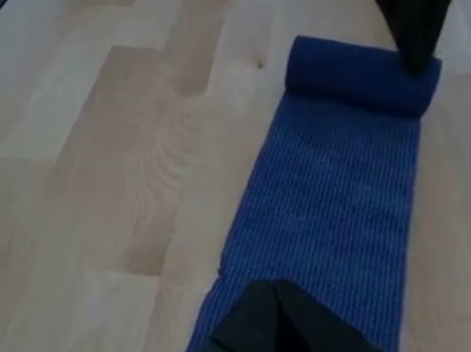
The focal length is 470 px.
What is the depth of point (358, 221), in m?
0.28
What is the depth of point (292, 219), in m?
0.28
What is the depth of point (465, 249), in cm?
26.8
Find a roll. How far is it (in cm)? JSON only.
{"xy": [404, 88], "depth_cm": 31.2}
